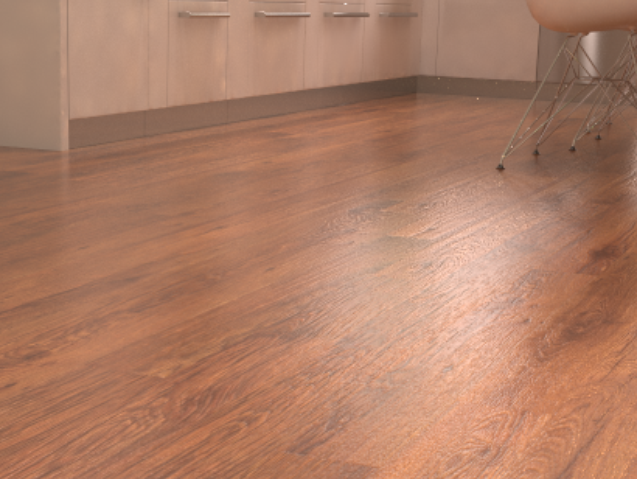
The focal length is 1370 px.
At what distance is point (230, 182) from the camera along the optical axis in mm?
3679

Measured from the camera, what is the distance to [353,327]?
2.11 m

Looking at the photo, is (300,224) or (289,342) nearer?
(289,342)

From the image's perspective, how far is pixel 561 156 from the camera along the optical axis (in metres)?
4.60

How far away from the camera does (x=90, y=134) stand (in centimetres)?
443

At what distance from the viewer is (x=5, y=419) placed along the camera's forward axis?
62.9 inches

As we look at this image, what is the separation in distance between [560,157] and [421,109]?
72.3 inches

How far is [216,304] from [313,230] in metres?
0.76

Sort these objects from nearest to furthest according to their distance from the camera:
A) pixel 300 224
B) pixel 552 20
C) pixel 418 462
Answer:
1. pixel 418 462
2. pixel 300 224
3. pixel 552 20

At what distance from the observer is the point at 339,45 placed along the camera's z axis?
631cm

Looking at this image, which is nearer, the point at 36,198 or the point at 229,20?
the point at 36,198

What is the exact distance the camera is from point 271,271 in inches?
99.1

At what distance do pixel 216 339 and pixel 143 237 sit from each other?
858mm

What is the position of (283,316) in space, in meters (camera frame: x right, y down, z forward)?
(-0.06, 0.12, 2.17)

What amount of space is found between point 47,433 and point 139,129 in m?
3.23

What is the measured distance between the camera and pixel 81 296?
2260mm

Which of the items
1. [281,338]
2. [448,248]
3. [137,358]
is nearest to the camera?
[137,358]

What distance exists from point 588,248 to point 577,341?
838mm

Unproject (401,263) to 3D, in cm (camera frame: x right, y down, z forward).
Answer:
(16, 5, 264)

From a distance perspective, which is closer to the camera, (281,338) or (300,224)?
(281,338)

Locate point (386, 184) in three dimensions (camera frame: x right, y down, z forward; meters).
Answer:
(0.18, -0.15, 3.75)

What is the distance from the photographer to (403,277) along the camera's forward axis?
2.50 metres

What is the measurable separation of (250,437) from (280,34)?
168 inches
